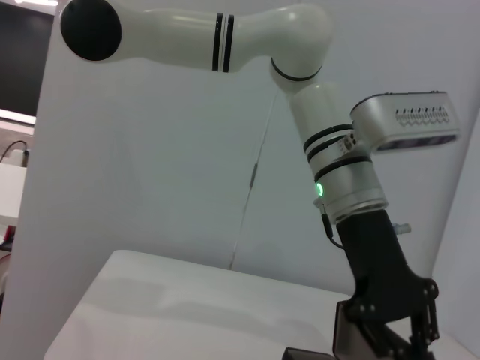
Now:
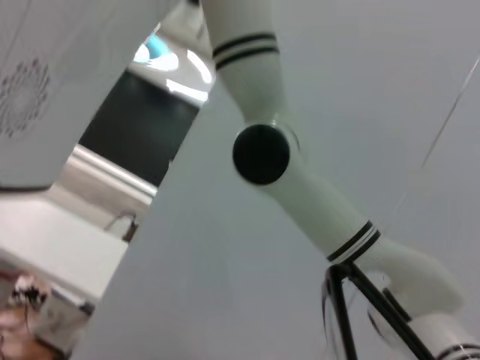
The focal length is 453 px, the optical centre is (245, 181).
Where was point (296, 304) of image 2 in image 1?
[217, 168]
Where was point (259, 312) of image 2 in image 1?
[185, 186]
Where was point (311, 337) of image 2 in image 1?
[237, 193]
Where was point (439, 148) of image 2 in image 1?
out of view
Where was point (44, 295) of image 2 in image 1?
out of view
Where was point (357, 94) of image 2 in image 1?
out of view
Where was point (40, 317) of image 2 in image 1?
out of view
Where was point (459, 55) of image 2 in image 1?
out of view
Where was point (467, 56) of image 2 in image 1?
out of view
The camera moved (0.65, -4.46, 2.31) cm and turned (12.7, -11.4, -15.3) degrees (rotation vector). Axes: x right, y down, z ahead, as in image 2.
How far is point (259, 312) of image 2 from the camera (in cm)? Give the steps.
In image 1: (185, 186)
Lens distortion: small
Without the rotation = (185, 186) rotated by (-12.7, 11.4, 15.3) degrees = (262, 283)
Disparity in y = 283 - 312 = -29 px
Pixels from centre = 283 - 181 = 102 px
Depth = (focal length × move down - pixels from centre × move ahead) / disparity = (453 × (-4.46) - 102 × 2.31) / (-29) = (-2020.38 - 235.62) / (-29) = -2256 / (-29) = 77.8 cm
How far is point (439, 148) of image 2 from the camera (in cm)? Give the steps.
In image 1: out of view, so can't triangulate
Estimated depth ≈ 75.4 cm
